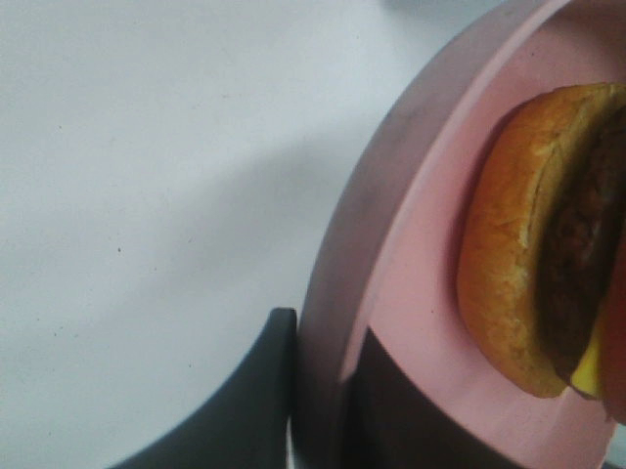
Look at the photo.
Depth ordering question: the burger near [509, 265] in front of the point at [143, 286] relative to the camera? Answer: yes
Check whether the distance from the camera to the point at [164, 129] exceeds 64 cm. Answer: no
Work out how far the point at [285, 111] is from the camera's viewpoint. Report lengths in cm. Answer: The point at [285, 111] sits about 32.9 cm away.
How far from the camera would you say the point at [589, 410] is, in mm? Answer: That's 188 mm.
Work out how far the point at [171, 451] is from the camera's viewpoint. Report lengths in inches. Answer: 2.5 in from the camera.
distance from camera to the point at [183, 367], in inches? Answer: Looks like 11.9 in.
